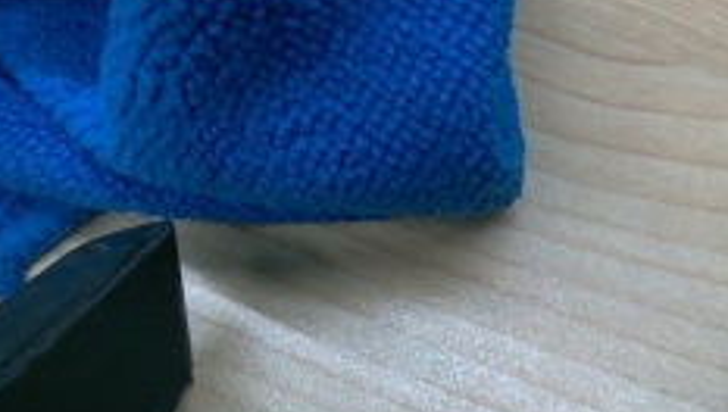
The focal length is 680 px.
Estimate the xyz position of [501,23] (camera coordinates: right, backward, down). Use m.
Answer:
(0.017, -0.082, -0.023)

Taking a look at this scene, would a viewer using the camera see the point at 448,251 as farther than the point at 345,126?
Yes

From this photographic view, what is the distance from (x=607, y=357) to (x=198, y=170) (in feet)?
0.202

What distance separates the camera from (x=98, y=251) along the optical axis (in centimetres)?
8.2

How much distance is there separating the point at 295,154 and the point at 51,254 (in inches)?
1.73

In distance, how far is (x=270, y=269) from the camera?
10.9 cm

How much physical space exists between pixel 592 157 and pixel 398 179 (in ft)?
0.134

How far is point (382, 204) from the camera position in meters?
0.090

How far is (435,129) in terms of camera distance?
0.274 ft

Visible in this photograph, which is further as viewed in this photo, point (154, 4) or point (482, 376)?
point (482, 376)

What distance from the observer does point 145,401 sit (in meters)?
0.080

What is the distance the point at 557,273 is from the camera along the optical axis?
10.1cm

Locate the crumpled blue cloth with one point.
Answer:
(260, 29)

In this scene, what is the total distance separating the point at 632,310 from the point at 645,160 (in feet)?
0.086

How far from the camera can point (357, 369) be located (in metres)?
0.100

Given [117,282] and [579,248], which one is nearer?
[117,282]

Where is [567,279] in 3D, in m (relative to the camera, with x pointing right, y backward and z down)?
(0.031, -0.100, 0.011)

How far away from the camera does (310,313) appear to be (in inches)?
4.10
